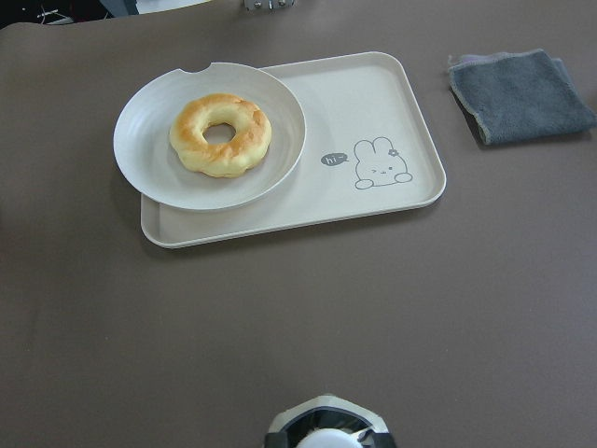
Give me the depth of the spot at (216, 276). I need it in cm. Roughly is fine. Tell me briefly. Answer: The depth of the spot at (216, 276) is 41 cm.
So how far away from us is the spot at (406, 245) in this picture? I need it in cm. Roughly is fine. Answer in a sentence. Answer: In this image, the depth of the spot at (406, 245) is roughly 41 cm.
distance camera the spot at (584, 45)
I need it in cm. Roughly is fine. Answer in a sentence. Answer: In this image, the depth of the spot at (584, 45) is roughly 53 cm.
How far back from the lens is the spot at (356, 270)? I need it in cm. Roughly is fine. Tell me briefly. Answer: The spot at (356, 270) is at a depth of 40 cm.
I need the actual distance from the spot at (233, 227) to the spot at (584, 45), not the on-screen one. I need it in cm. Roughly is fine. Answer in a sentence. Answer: Measured in 3D, the distance from the spot at (233, 227) to the spot at (584, 45) is 48 cm.
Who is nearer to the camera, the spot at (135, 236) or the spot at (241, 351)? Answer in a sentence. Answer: Depth-wise, of the spot at (135, 236) and the spot at (241, 351), the nearer is the spot at (241, 351).
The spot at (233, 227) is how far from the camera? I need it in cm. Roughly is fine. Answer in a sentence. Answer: The range from the camera to the spot at (233, 227) is 43 cm.
